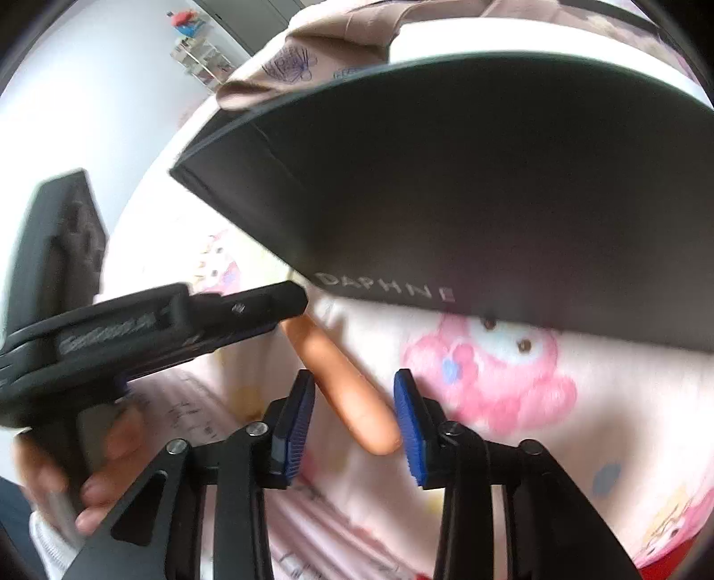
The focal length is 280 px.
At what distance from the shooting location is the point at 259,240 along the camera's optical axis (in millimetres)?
123

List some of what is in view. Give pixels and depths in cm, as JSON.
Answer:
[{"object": "box", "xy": [467, 186], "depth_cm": 5.5}]

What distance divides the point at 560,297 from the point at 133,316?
0.545ft

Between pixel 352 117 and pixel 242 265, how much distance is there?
186 mm

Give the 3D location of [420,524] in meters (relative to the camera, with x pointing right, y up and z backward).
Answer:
(0.036, -0.119, -0.111)

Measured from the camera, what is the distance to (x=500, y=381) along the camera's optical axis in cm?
11.2

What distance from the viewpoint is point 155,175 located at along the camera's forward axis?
1.959 feet

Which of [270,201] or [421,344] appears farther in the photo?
[421,344]

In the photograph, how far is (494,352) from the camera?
11.7cm

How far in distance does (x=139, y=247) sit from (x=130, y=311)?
17.90 inches

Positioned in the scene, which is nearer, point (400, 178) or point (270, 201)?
point (400, 178)

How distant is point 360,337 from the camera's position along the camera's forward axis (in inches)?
6.01

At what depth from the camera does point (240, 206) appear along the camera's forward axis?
0.10 m

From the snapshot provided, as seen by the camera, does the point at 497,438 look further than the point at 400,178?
Yes

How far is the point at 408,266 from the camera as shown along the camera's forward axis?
0.336 feet

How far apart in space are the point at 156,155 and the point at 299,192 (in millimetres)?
2392

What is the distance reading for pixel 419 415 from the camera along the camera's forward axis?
8.9cm

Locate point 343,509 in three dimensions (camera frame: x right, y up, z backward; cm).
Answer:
(-0.6, -12.6, -13.6)
